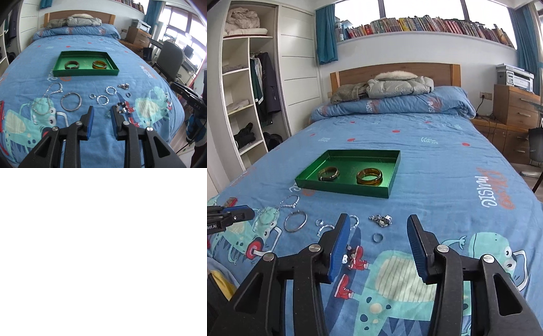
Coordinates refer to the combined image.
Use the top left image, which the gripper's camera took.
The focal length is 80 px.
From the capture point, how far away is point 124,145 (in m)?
0.178

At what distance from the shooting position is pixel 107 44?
813 millimetres

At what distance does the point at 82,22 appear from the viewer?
91.4 centimetres

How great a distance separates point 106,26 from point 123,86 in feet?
4.514

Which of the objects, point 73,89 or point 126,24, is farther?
point 126,24

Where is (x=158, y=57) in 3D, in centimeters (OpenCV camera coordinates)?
(86.8, -45.4, 93.7)

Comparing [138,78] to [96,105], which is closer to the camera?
[96,105]

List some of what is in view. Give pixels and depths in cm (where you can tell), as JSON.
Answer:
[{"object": "dark bangle", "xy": [71, 65]}, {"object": "chain necklace", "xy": [49, 101]}, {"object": "beaded bracelet", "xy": [121, 108]}, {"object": "large bangle", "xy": [71, 102]}, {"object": "amber bangle", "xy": [99, 64]}, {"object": "green tray", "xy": [85, 73], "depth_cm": 32.6}]

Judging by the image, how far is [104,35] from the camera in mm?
1168

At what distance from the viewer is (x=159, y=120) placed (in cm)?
24.9

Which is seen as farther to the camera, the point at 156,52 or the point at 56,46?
the point at 156,52

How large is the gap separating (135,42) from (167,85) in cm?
148.9

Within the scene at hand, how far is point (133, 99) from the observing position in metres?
0.296

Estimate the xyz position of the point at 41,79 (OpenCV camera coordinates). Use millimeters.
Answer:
(-268, -35, 272)

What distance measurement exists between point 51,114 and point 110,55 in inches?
20.73

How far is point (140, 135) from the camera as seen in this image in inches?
2.50

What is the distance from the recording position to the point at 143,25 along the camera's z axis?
126.3cm

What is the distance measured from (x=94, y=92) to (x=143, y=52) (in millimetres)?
1864
